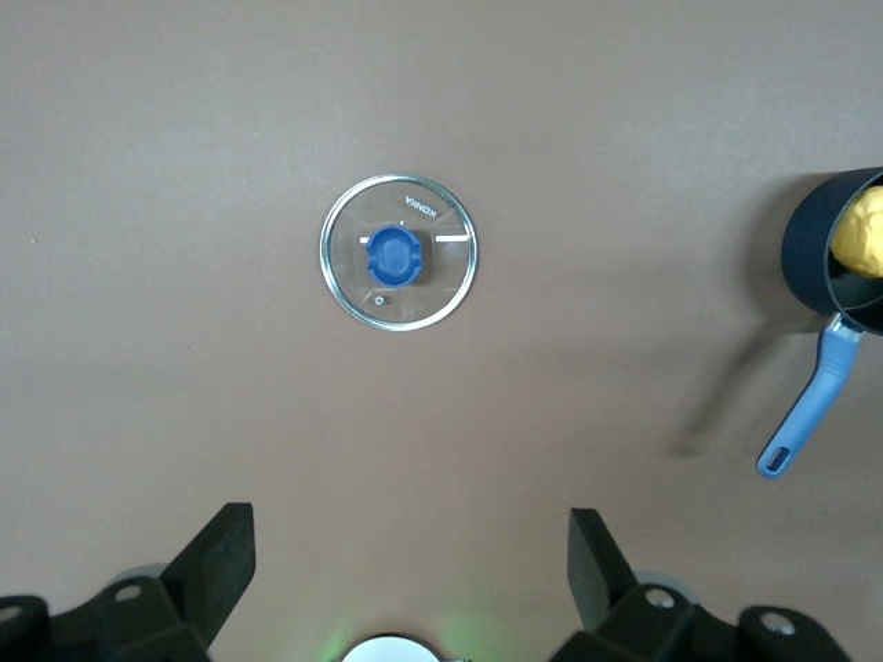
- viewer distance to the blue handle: 0.528 meters
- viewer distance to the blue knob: 0.538 meters
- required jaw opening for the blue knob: 0.052 meters
